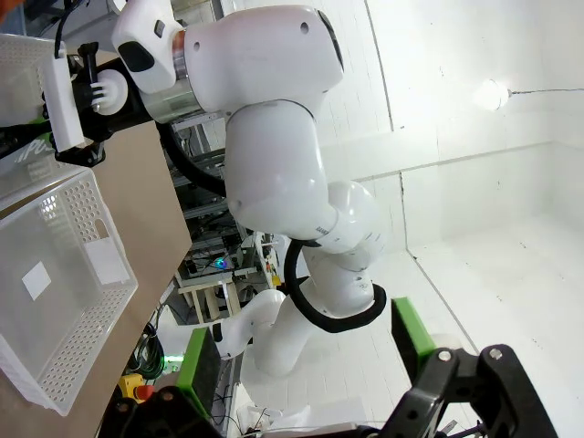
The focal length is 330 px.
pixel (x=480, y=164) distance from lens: 4.0 m
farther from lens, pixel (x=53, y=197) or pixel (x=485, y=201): pixel (x=485, y=201)
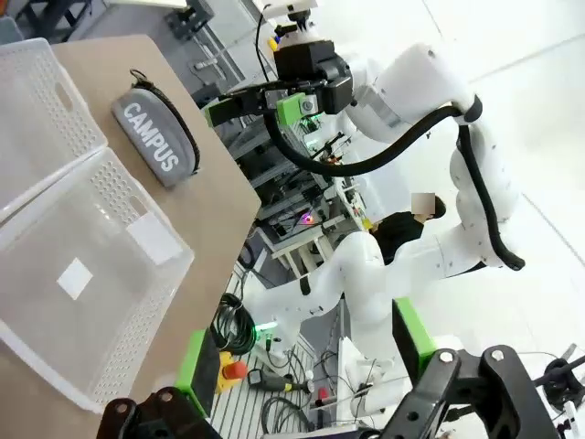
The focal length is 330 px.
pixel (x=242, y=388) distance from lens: 0.7 m
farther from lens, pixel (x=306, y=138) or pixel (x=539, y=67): pixel (x=539, y=67)
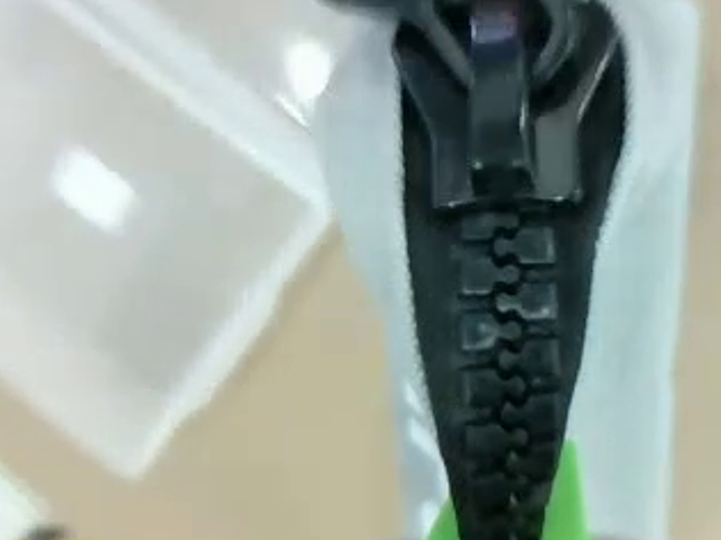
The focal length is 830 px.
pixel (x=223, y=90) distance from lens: 0.5 m
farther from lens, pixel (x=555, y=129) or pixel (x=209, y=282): pixel (x=209, y=282)
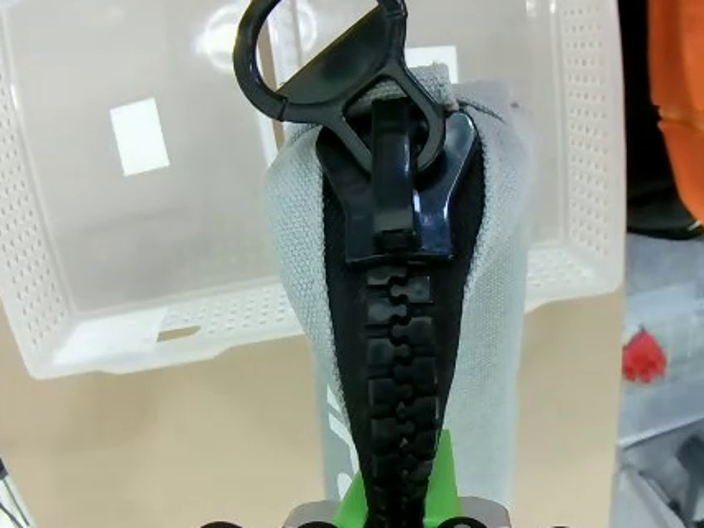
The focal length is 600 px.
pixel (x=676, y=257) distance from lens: 1.5 m
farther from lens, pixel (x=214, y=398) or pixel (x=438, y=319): pixel (x=214, y=398)
